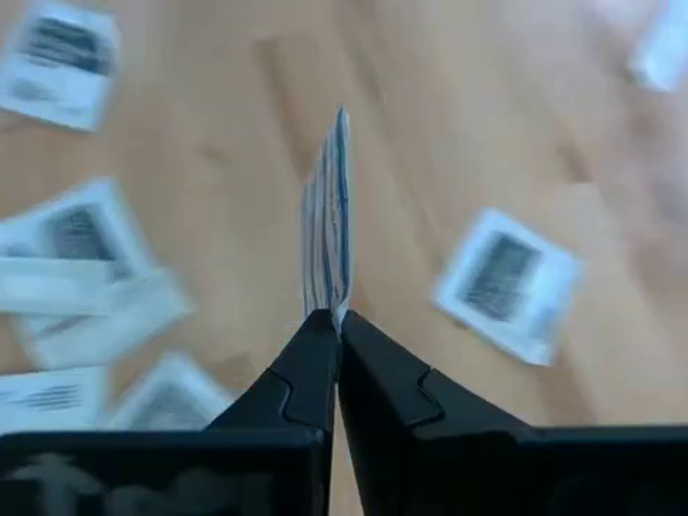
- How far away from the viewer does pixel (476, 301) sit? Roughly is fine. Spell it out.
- Twenty-one centimetres.
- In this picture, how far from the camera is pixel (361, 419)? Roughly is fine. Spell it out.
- Eight centimetres.
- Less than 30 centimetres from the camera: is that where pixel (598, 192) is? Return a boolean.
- True
